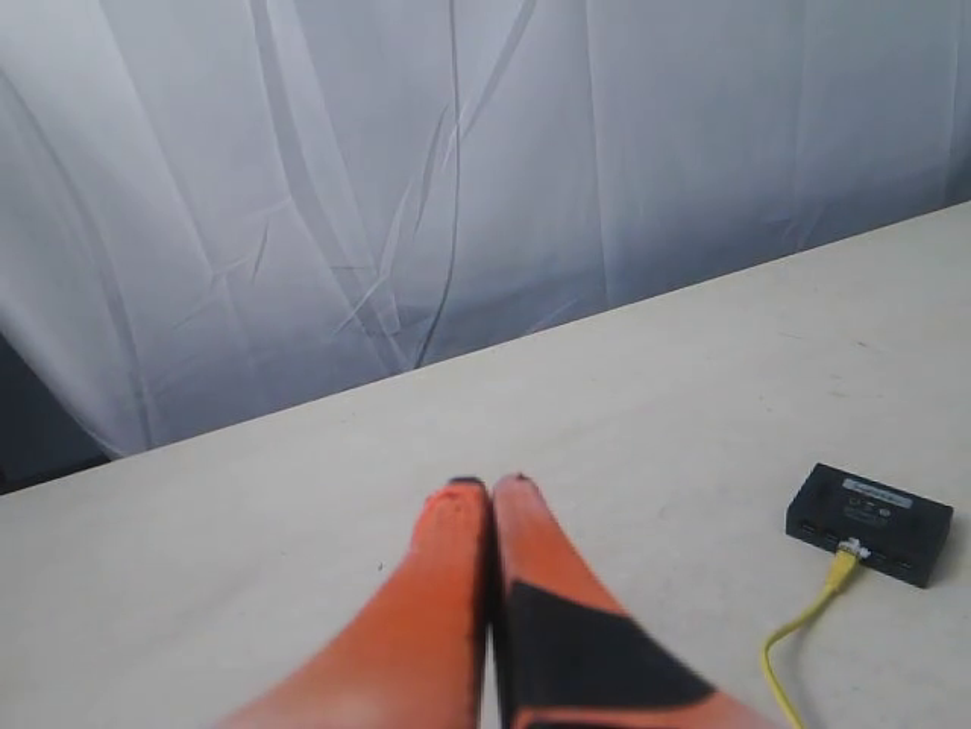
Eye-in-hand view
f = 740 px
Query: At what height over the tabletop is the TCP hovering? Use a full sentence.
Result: The fingertips are 30.1 centimeters off the tabletop.
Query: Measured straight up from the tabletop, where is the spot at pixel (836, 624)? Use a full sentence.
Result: Measured up from the tabletop, the spot at pixel (836, 624) is at 0.0 centimeters.
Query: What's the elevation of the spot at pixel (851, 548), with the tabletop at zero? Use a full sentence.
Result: Relative to the tabletop, the height of the spot at pixel (851, 548) is 1.5 centimeters.
